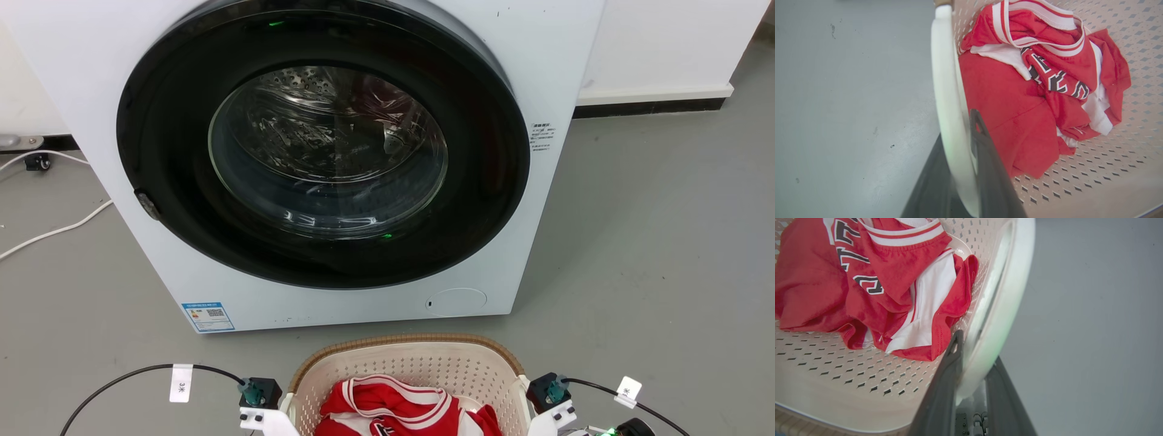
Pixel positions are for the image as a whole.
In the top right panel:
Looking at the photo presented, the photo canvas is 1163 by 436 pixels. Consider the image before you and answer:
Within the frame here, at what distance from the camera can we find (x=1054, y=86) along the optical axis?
0.209m

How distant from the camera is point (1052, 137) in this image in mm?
217

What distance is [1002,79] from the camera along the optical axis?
219 millimetres

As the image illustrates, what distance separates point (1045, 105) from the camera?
222mm

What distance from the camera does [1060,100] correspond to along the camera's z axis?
0.217m
